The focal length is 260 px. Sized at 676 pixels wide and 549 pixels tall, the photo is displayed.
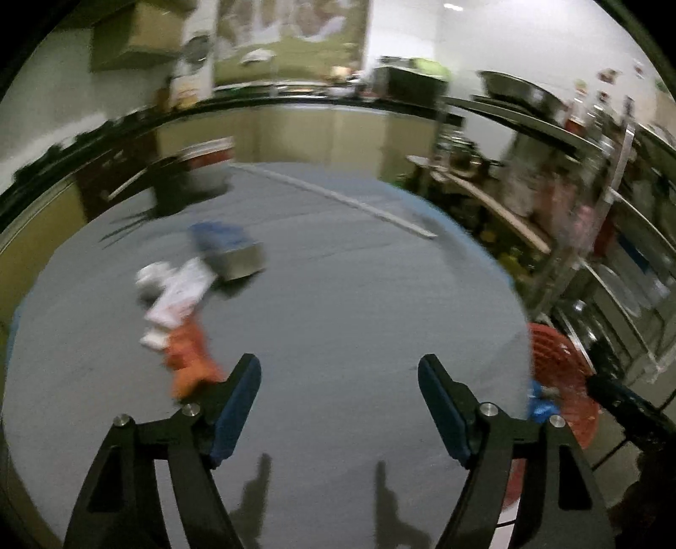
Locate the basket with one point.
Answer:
(558,372)

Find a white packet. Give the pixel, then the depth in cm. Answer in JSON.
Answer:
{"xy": [178, 296], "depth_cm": 24.4}

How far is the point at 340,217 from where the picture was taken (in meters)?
0.43

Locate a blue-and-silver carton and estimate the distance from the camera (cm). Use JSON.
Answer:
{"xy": [230, 249], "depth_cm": 26.0}

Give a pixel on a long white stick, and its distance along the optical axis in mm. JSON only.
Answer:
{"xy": [338, 199], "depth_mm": 477}

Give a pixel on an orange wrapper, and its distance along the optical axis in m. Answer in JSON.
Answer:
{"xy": [188, 359], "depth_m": 0.188}

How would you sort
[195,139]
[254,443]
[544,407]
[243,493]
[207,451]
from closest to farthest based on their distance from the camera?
[207,451] → [243,493] → [254,443] → [544,407] → [195,139]

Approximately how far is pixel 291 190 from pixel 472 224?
0.79 meters

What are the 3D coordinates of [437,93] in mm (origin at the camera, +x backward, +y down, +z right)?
(-1282, -1319, 680)

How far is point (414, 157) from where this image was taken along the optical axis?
54.09 inches

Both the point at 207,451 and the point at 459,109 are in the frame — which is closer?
the point at 207,451

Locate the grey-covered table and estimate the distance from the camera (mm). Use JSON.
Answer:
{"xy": [338, 304], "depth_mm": 282}

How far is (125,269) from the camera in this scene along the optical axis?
0.963 feet

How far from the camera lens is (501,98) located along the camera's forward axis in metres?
0.61

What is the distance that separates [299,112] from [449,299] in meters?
1.37

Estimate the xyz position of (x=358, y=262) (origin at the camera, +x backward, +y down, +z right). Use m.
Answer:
(-0.338, -0.034, 0.028)

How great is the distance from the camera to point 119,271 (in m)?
0.29

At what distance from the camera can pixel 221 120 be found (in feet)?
3.69

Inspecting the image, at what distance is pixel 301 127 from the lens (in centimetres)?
124.2

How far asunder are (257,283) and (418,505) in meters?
0.28

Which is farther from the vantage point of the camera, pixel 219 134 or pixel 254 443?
pixel 219 134

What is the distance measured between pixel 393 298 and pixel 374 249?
98 millimetres

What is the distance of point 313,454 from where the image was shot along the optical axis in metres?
0.17
